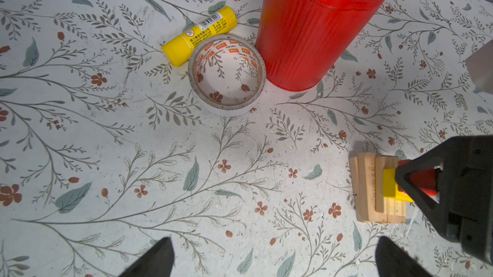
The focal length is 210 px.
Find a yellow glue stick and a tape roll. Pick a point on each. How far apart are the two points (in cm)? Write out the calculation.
Yellow glue stick: at (220, 23), depth ~ 25.4 cm
Tape roll: at (226, 70), depth ~ 26.7 cm
Gap in the image plane ~ 5.2 cm
Depth gap = 26.7 - 25.4 = 1.3 cm
Distance = sqrt(gap in the image plane**2 + depth gap**2) = sqrt(5.2**2 + 1.3**2) = 5.4 cm
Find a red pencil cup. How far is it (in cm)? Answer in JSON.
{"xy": [319, 6], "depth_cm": 15.6}
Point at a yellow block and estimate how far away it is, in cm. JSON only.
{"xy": [392, 192], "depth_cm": 21.5}
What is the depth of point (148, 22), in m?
0.26
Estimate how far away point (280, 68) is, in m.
0.24
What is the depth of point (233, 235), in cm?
22.5
